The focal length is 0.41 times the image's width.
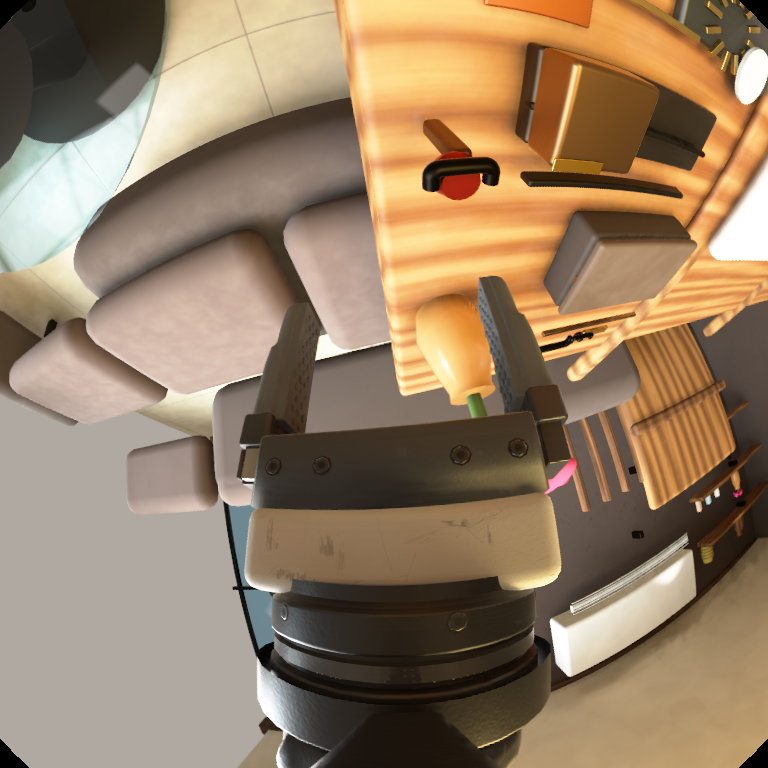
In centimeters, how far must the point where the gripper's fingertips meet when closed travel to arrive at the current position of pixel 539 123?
18.9

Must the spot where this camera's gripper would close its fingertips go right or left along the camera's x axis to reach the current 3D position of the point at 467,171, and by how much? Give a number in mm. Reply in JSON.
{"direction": "right", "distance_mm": 40}

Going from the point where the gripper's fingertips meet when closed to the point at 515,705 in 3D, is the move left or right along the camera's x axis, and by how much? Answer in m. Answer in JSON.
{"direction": "right", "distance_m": 0.017}

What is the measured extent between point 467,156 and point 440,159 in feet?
0.051

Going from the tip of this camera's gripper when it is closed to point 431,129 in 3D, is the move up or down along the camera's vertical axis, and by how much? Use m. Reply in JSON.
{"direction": "up", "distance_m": 0.133}

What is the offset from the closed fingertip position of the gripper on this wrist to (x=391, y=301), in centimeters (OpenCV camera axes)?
(0.5, -7.2, 26.7)

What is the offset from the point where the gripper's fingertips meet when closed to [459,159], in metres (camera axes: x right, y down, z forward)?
(0.035, -0.084, 0.006)

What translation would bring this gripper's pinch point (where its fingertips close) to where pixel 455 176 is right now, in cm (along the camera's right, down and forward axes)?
(3.5, -7.9, 1.7)

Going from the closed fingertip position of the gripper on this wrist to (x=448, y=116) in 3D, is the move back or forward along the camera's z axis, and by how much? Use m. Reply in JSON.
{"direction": "forward", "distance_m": 0.049}

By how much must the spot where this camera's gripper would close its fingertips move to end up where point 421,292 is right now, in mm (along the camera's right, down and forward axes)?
(43, -81, 256)

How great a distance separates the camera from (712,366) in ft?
7.314

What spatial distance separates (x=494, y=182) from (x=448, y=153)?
0.030 m

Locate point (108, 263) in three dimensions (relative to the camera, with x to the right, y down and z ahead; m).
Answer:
(-0.649, -0.284, 0.502)

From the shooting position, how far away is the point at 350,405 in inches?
42.72

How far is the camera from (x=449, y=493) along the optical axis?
0.202 ft

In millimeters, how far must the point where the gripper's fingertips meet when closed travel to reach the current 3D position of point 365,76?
173

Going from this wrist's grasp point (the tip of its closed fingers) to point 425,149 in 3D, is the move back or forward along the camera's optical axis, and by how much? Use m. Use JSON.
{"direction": "forward", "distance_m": 0.076}

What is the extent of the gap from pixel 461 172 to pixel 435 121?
73 mm

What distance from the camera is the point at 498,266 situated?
0.359m

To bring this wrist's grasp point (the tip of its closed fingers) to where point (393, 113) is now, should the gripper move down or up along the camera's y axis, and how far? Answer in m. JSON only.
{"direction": "up", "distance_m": 0.162}
